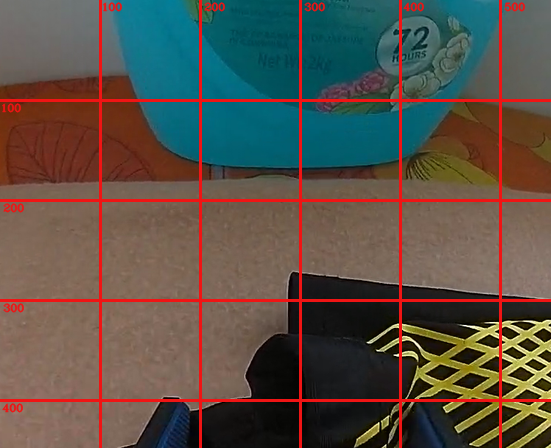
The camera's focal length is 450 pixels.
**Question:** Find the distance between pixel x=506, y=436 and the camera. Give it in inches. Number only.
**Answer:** 4.3

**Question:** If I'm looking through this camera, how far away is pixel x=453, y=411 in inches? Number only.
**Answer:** 4.4

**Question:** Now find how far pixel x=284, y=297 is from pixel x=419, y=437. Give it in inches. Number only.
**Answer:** 2.7

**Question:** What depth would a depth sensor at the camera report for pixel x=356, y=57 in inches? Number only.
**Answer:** 6.1

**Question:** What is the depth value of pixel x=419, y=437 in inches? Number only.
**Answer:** 3.7

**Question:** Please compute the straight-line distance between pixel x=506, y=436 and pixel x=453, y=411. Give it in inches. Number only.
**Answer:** 0.8

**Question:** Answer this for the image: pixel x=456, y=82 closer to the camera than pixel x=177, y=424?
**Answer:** Nope.

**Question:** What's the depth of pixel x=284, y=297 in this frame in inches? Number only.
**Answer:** 5.9

